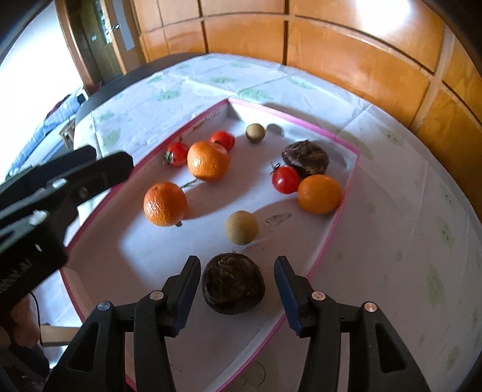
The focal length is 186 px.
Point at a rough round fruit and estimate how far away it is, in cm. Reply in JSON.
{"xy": [232, 283], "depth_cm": 11.3}
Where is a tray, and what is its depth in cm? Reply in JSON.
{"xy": [331, 229], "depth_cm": 12.5}
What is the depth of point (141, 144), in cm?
23.6
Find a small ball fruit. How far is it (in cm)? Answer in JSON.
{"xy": [241, 227], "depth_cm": 13.7}
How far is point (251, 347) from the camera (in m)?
0.112
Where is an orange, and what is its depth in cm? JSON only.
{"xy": [319, 193], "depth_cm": 13.9}
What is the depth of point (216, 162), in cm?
15.7
